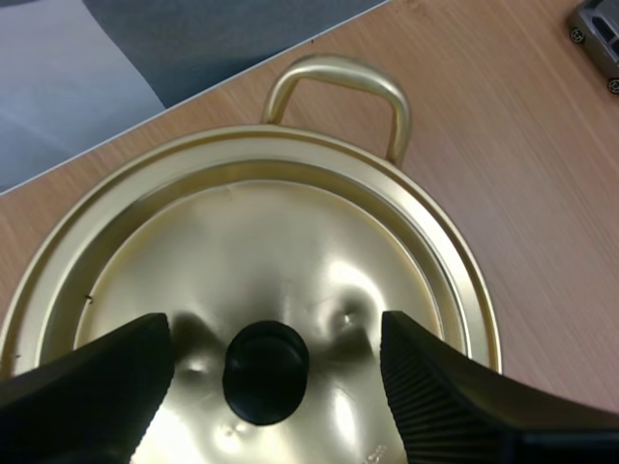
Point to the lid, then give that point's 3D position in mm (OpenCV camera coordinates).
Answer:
(290, 241), at (-10, 4, 142)

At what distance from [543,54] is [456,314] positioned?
194 millimetres

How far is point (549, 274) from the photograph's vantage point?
21.9 cm

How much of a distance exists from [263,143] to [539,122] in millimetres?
185

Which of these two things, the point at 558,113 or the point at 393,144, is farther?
the point at 558,113

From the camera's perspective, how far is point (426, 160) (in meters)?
0.22

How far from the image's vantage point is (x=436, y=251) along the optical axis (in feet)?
0.47

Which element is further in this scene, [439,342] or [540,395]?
[439,342]

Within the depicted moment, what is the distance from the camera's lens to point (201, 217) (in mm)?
141

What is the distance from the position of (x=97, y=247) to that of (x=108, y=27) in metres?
0.09

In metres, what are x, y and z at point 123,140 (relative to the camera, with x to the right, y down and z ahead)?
(-0.107, -0.050, 0.206)

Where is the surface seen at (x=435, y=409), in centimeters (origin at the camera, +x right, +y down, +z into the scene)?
(2.3, 3.5, 7.3)

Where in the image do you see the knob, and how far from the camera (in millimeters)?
(266, 372), 114 millimeters

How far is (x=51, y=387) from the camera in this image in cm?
7.1

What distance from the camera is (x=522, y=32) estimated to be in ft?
0.78

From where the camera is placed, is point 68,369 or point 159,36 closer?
point 68,369

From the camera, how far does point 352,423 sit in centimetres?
13.3

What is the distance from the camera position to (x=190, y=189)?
14.1 centimetres

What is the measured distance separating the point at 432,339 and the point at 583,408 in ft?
0.12
